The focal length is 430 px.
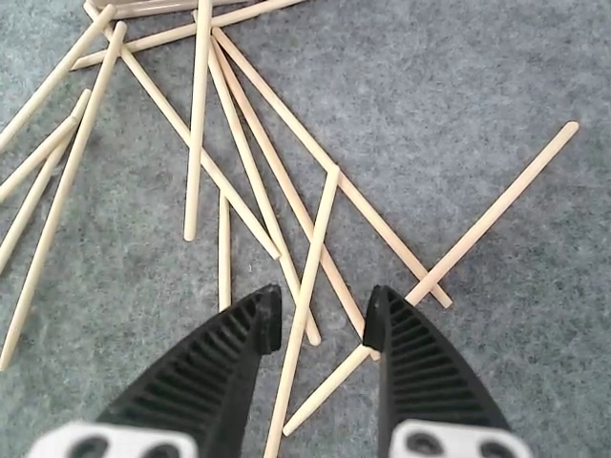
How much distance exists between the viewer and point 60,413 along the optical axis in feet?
0.685

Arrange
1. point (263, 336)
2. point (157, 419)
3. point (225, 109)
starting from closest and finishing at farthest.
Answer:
point (157, 419), point (263, 336), point (225, 109)

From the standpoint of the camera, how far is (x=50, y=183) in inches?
9.36

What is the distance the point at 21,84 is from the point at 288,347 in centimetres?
22.4

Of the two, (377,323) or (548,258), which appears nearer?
(377,323)

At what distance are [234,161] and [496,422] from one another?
0.179 metres

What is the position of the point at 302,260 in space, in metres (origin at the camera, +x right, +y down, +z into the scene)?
(-0.006, 0.015, 0.209)

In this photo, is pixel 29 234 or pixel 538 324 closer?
pixel 538 324

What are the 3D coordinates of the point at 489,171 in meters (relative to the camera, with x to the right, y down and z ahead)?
(0.083, -0.028, 0.206)

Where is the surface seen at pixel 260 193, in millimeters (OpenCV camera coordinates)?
(-27, -18, 215)

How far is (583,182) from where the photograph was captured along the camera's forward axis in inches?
7.83

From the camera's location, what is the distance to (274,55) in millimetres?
237

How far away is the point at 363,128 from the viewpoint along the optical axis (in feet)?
0.721

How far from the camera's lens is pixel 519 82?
21.3 cm

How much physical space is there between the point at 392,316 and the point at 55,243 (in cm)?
19.5

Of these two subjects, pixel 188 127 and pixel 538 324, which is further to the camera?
pixel 188 127

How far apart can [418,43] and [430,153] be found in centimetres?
6.2

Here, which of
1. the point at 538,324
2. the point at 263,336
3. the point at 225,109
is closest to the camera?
the point at 263,336

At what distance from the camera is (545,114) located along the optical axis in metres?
0.208

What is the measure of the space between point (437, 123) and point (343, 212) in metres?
0.065

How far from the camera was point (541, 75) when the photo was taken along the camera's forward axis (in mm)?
212

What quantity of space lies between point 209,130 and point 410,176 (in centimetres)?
10.9

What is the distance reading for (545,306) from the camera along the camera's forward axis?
190 millimetres
